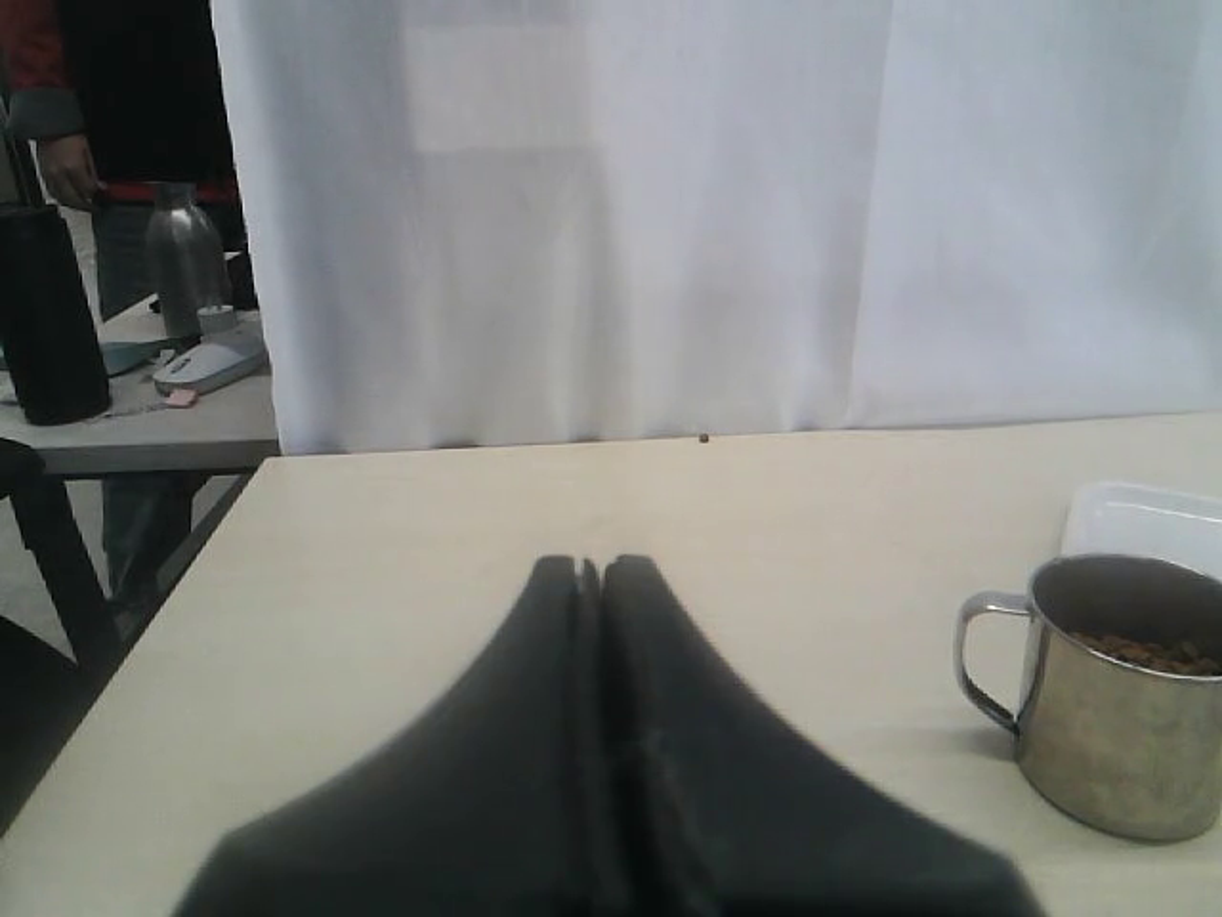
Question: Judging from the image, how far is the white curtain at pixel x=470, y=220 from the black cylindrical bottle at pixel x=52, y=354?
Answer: Around 38.2 centimetres, point to point.

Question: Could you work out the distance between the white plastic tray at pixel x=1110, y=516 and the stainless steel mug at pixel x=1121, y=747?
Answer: Estimated: 26.3 centimetres.

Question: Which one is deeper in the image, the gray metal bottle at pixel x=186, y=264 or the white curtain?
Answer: The farther one is the gray metal bottle.

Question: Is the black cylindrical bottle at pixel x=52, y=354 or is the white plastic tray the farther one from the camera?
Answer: The black cylindrical bottle is the more distant one.

